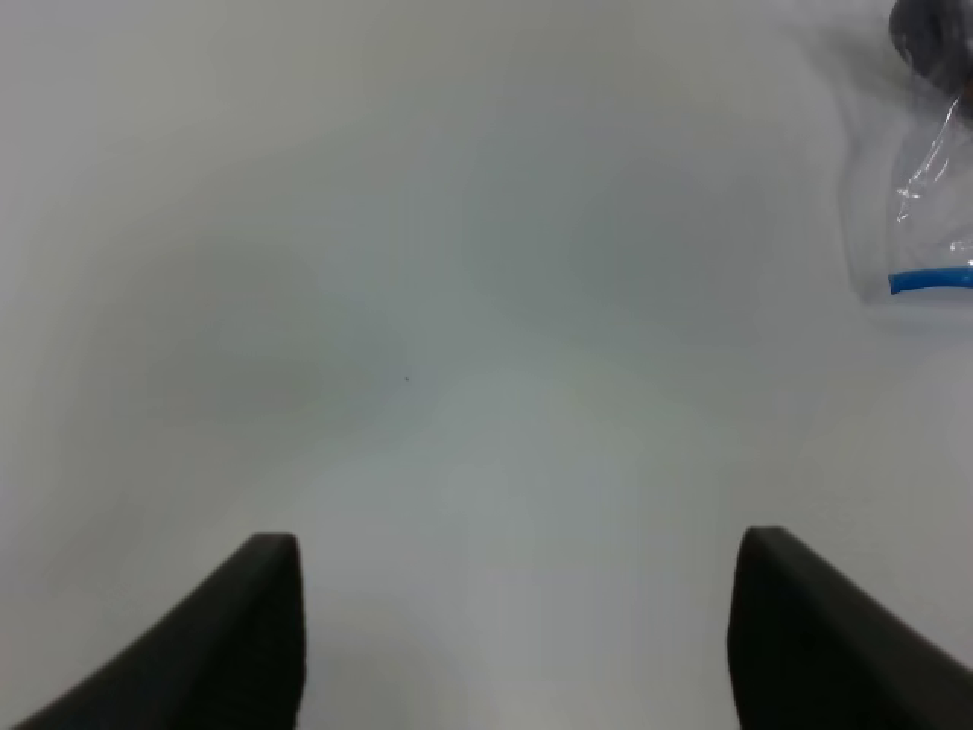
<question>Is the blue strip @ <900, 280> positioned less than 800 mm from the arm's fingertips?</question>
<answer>yep</answer>
